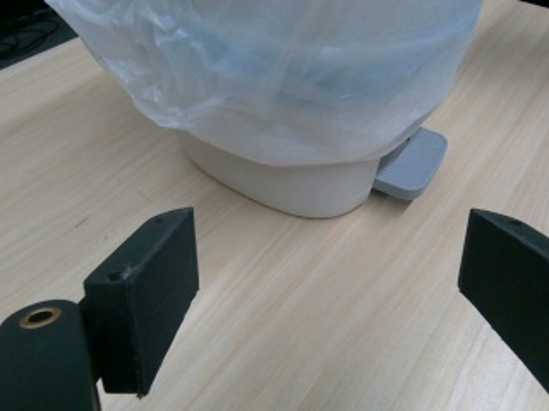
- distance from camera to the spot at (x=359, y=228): 26cm
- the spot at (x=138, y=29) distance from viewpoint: 16cm
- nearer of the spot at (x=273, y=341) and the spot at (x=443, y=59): the spot at (x=443, y=59)
